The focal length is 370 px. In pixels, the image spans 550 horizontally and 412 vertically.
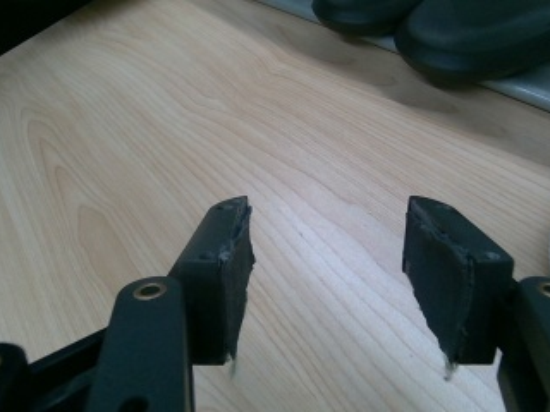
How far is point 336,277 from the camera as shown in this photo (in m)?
0.194

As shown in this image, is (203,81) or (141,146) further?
(203,81)

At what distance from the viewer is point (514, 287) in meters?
0.067

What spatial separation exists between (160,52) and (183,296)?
0.358 metres

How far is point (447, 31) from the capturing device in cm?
21.7

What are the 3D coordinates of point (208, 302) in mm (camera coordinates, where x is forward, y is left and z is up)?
(73, 13, -19)

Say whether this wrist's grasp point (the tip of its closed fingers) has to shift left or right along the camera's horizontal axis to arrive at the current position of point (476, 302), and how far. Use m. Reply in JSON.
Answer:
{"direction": "right", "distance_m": 0.023}

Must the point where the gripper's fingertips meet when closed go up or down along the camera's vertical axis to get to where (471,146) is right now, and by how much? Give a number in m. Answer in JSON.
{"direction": "up", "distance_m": 0.042}

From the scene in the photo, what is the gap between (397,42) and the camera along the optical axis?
0.233 metres

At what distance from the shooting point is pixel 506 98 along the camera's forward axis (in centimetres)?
22.6

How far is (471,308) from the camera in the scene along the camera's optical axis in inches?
2.78

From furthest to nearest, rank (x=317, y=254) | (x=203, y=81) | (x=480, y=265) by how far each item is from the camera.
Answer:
(x=203, y=81) > (x=317, y=254) > (x=480, y=265)

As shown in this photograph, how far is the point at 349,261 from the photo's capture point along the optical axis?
0.646 feet

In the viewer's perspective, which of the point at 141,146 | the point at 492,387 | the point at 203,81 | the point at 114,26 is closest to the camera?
the point at 492,387

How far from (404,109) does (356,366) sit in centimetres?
16.6

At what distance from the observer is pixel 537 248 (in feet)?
0.565

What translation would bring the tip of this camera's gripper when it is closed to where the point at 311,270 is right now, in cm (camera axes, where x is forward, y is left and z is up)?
(8.9, -0.4, -2.8)

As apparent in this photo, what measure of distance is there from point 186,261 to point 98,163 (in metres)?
0.262

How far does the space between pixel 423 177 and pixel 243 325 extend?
13.0cm

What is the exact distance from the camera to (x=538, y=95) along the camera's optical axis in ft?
0.691

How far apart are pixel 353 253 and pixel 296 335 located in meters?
0.052

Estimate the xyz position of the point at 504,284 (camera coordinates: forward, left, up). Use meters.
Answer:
(0.069, -0.044, -0.015)

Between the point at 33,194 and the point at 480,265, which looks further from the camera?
the point at 33,194

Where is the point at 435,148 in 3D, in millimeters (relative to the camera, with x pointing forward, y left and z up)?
(220, -97, 35)

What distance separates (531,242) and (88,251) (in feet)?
0.854

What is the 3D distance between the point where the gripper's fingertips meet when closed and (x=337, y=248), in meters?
0.095

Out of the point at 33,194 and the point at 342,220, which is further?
the point at 33,194
